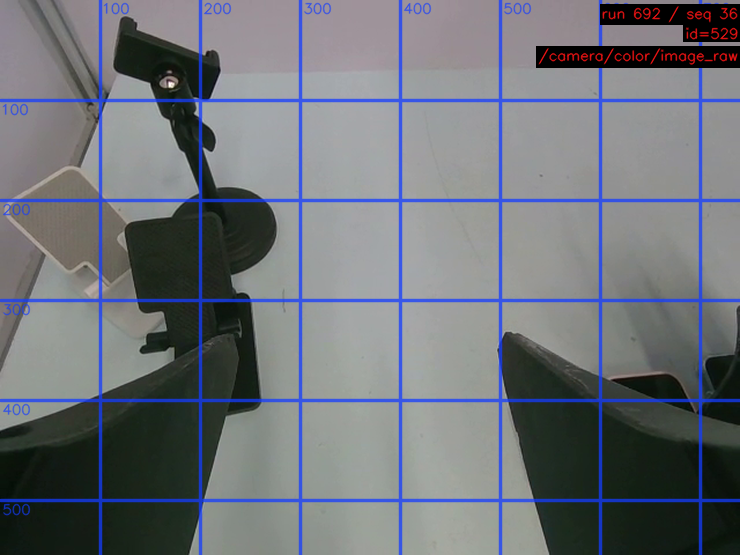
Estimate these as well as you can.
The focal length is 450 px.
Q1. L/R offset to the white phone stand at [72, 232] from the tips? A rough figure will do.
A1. Measured left/right from the fingertips, the white phone stand at [72, 232] sits 24 centimetres to the left.

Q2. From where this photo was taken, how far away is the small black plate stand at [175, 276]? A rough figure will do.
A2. From where the picture was taken, the small black plate stand at [175, 276] is about 33 centimetres away.

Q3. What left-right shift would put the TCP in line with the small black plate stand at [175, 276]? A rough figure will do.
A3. The TCP must translate sideways to align with the small black plate stand at [175, 276], by 14 centimetres to the left.

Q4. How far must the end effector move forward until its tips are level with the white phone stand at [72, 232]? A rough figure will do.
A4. The white phone stand at [72, 232] lies ahead of the gripper tips, along the gripper axis, by 18 centimetres.

